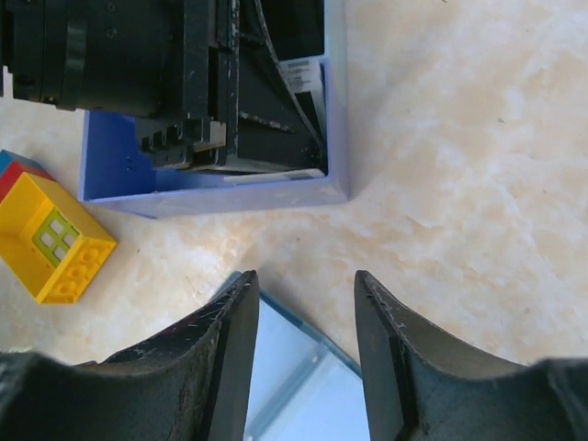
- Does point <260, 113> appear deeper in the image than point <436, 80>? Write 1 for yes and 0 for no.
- 0
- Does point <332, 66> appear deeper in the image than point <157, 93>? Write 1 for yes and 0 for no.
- 1
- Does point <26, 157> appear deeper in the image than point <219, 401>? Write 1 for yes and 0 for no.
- 1
